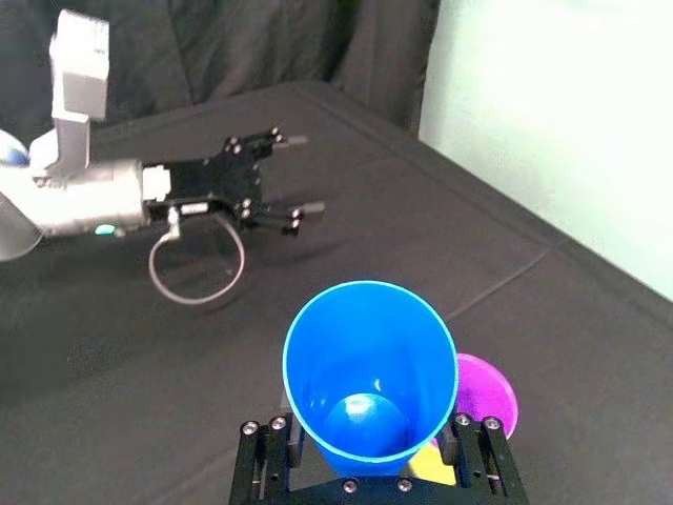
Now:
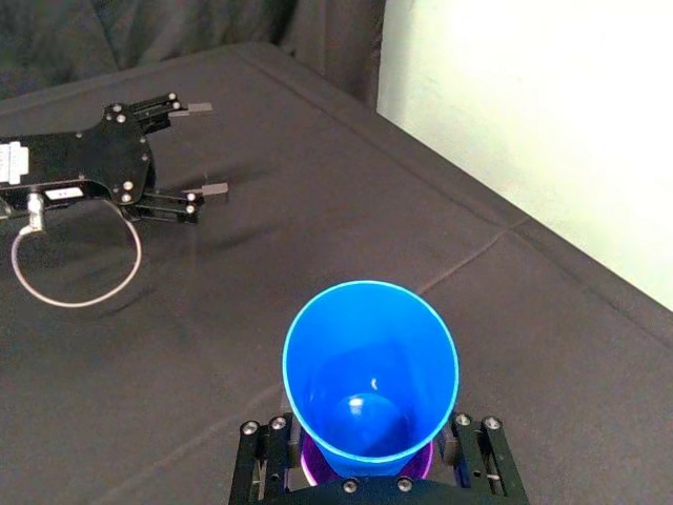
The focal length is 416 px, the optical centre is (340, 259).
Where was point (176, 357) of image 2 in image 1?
[271, 349]
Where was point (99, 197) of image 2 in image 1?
[217, 212]
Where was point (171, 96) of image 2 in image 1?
[274, 130]
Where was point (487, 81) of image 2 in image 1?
[522, 116]
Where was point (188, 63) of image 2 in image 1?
[253, 98]
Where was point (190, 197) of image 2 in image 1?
[295, 214]
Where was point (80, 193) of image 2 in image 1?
[206, 208]
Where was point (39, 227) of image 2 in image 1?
[176, 235]
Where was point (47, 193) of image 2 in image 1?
[182, 208]
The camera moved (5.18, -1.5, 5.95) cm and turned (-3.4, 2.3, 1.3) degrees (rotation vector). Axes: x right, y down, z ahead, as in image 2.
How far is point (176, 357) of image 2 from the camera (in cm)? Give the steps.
Match in image 1: (271, 349)
Lens distortion: small
Corrected for the turn = (271, 349) rotated by (3.4, -2.3, -1.3) degrees = (256, 326)
Shift in x = 256 - 176 = 80 px
Pixels from centre = 256 - 340 = -84 px
Depth = (focal length * move right - pixels from centre * move ahead) / shift = (416 * 5.18 - (-84) * 5.95) / 80 = (2154.88 - (-499.8)) / 80 = 2654.68 / 80 = 33.2 cm
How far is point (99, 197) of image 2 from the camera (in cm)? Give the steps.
Match in image 1: (217, 212)
Lens distortion: small
Corrected for the turn = (217, 212) rotated by (3.4, -2.3, -1.3) degrees = (196, 189)
Shift in x = 196 - 99 = 97 px
Pixels from centre = 196 - 340 = -144 px
Depth = (focal length * move right - pixels from centre * move ahead) / shift = (416 * 5.18 - (-144) * 5.95) / 97 = (2154.88 - (-856.8)) / 97 = 3011.68 / 97 = 31.0 cm
